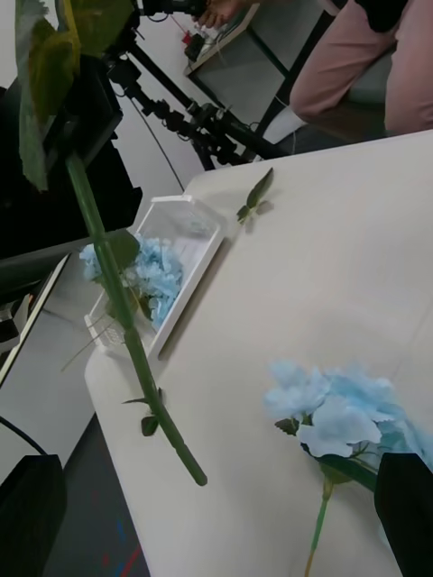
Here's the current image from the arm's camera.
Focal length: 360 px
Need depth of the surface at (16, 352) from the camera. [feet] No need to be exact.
7 ft.
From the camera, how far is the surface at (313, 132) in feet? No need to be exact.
7 ft or so.
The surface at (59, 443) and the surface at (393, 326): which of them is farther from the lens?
My answer is the surface at (59, 443).
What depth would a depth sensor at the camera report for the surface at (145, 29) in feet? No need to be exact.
Approximately 7 ft.
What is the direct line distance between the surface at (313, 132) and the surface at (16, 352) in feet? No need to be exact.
I'd say 7 ft.
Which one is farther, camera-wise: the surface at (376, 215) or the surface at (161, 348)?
It's the surface at (161, 348).
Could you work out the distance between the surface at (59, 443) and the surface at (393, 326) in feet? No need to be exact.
About 9 ft.
